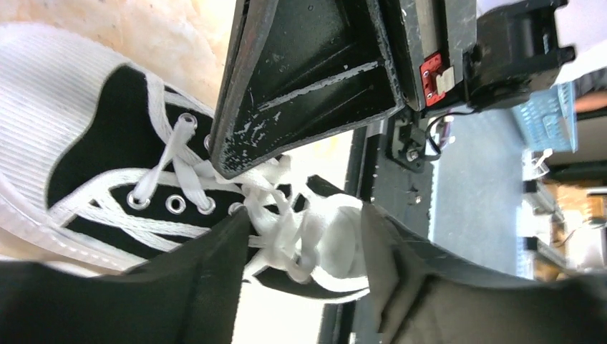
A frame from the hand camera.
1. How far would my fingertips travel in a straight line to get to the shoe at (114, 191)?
The separation between the fingertips and the shoe at (114, 191) measures 8.6 cm.
